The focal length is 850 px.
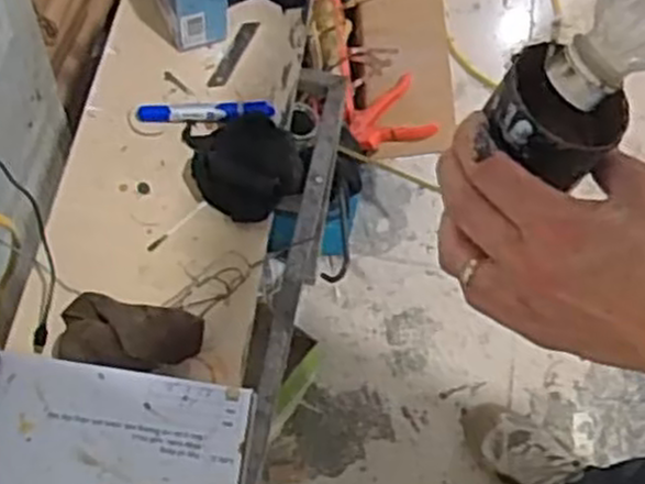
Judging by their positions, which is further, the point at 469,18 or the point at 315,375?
the point at 469,18

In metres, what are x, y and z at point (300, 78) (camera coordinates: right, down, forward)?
(-0.025, -0.182, 0.952)

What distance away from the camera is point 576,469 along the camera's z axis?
1142mm

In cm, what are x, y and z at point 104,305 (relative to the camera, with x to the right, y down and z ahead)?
(-19.1, 5.5, 73.2)

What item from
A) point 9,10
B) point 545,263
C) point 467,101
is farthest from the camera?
point 467,101

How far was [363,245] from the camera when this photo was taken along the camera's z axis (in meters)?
1.42

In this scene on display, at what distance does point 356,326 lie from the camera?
52.68 inches

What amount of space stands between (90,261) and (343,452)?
59.9 centimetres

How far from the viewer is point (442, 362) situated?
132.1 cm

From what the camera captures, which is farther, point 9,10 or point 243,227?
point 9,10

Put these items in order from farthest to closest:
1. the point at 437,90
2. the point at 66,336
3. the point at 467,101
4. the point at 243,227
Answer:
the point at 467,101 → the point at 437,90 → the point at 243,227 → the point at 66,336

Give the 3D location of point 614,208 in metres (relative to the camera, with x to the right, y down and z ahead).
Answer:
(0.132, -0.015, 0.398)

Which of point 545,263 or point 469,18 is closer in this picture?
point 545,263

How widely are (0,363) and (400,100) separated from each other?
2.590ft

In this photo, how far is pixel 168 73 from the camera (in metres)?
0.89

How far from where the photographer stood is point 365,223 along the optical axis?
1.43 meters

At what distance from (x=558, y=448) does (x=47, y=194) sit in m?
0.80

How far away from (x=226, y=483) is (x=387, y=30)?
901mm

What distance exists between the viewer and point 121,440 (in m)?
0.54

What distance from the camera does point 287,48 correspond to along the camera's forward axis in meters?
0.93

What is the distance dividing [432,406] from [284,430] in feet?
0.75

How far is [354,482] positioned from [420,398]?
0.17m

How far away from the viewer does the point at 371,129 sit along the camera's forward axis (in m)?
1.19
